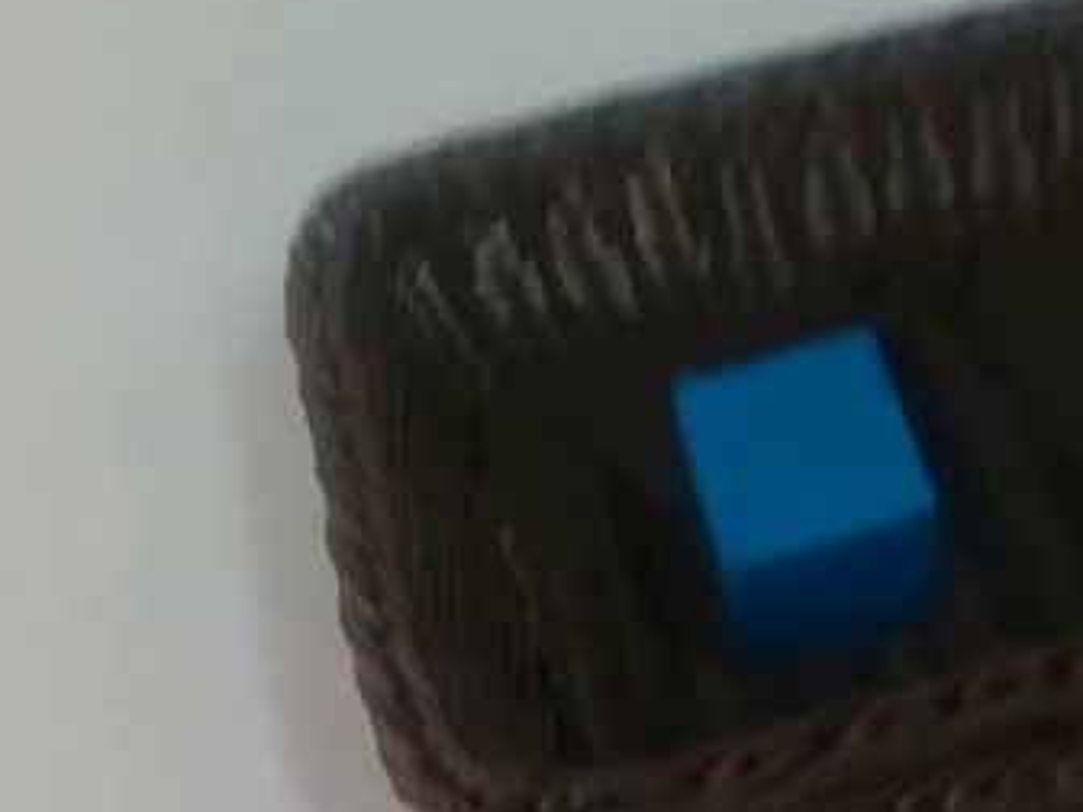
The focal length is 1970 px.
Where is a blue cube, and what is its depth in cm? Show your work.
Position in the image: (813, 491)
Edge pixels: (780, 354), (850, 635)
Apparent size = sqrt((850 - 780)**2 + (635 - 354)**2) = 290 px
Real size ~ 7.0 cm
Depth = focal length * real size / apparent size = 1970 * 7.0 / 290 = 47.6 cm
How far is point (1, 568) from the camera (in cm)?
51.5
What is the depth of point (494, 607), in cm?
47.7
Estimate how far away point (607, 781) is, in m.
0.400
